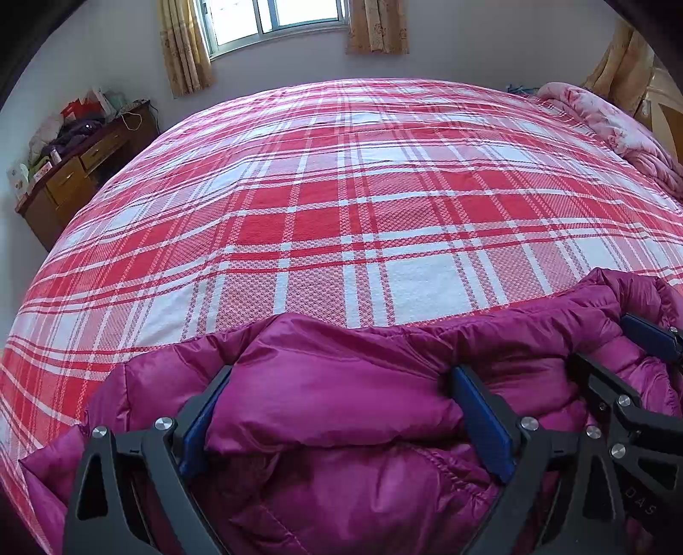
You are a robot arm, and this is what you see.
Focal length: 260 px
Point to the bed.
(341, 221)
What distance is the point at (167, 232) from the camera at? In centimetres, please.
About 20.2 cm from the camera.
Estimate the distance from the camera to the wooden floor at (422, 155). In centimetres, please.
This photo doesn't show any wooden floor.
